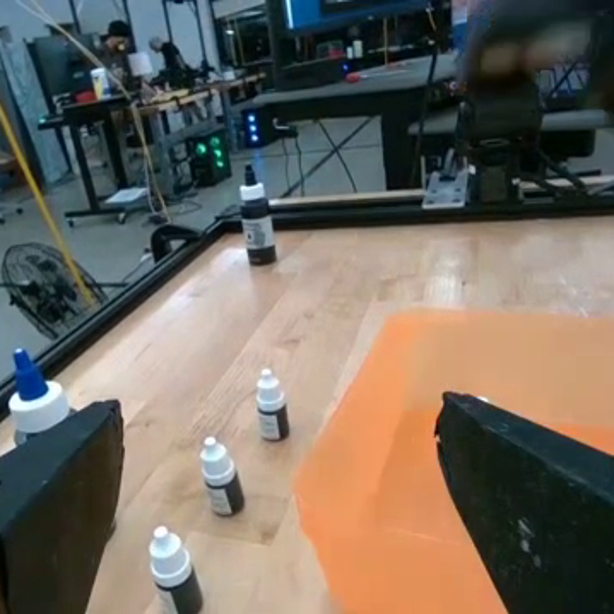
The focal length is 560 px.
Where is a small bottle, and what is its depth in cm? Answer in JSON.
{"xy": [173, 570], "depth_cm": 24.7}
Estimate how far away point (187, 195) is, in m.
4.831
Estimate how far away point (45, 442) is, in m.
0.084
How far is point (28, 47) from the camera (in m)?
4.131
